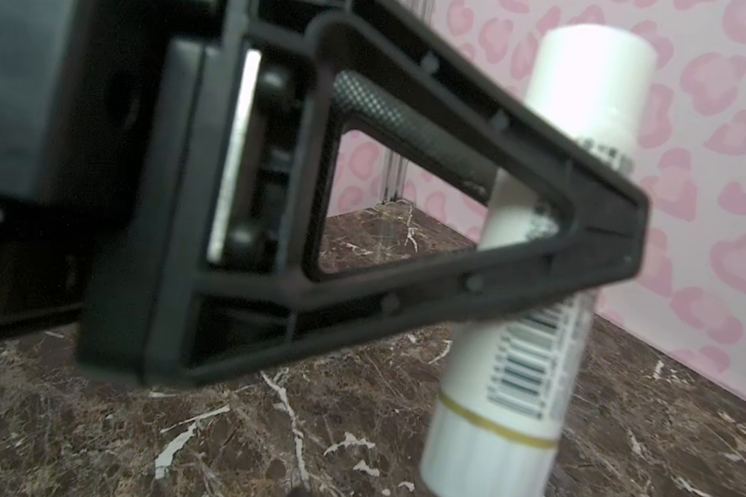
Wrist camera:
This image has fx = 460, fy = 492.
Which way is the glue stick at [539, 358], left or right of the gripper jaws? right
